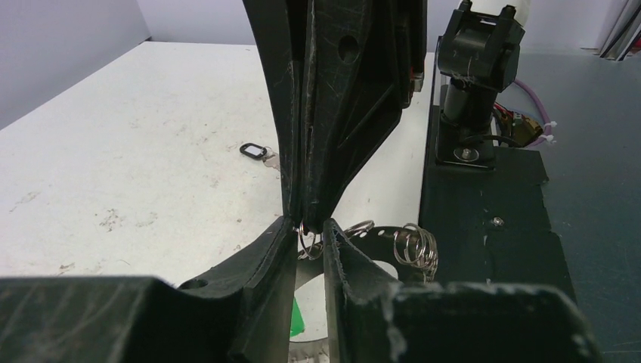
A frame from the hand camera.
Estimate depth: point column 161, row 97.
1: 16.6 cm
2: 114.1 cm
3: 31.5 cm
4: 60.0 cm
Answer:
4
nearer the camera? point column 410, row 156 or point column 80, row 20
1: point column 80, row 20
2: point column 410, row 156
Answer:
2
What's the camera depth reading for point column 100, row 151?
1: 49.1 cm
2: 17.7 cm
3: 29.4 cm
4: 81.8 cm
Answer:
1
Point column 490, row 213 from point column 410, row 156, distance?
1: 2.8 cm
2: 5.8 cm
3: 12.2 cm
4: 1.3 cm
Answer:
3
Depth-wise, which is further back, point column 596, row 145 or point column 553, row 213?
1: point column 553, row 213
2: point column 596, row 145
Answer:
2
Estimate how far point column 80, row 20 lies from point column 161, row 97 in the physical scene.
1: 29.7 cm
2: 59.9 cm
Answer:
1
how far is it point column 553, row 213 to point column 596, row 145
1: 8.3 cm
2: 15.1 cm
3: 27.5 cm
4: 50.1 cm
Answer:
2
